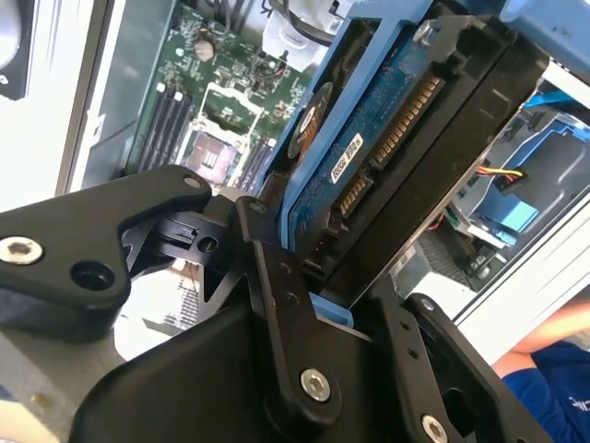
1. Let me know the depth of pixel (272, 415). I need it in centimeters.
around 6.3 centimeters
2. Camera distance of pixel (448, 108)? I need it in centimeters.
around 8.4 centimeters
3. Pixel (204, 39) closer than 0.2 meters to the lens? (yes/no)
no
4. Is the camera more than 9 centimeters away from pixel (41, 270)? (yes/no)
no
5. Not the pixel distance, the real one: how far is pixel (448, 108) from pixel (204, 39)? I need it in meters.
around 0.383 meters
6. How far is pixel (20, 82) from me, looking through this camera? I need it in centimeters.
around 44.2 centimeters
